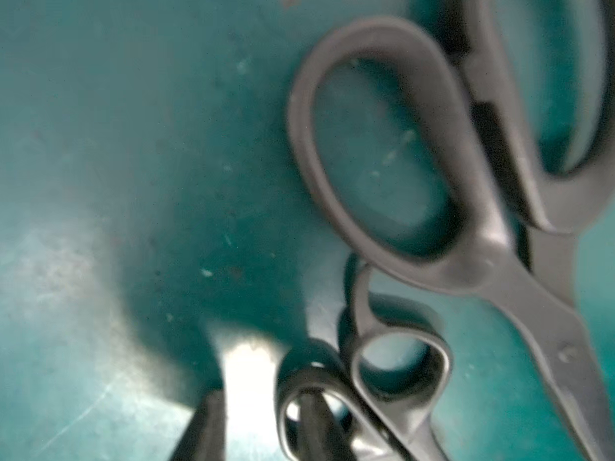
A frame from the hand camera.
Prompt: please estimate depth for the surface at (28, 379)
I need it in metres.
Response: Roughly 0.077 metres.

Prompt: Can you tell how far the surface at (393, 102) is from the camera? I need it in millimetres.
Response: Roughly 72 millimetres.

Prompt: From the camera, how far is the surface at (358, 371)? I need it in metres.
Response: Roughly 0.092 metres.

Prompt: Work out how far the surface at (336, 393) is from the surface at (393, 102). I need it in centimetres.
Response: Roughly 6.9 centimetres.

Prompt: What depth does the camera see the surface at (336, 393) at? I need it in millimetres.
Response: Roughly 91 millimetres.

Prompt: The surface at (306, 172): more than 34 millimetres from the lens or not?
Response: Yes.

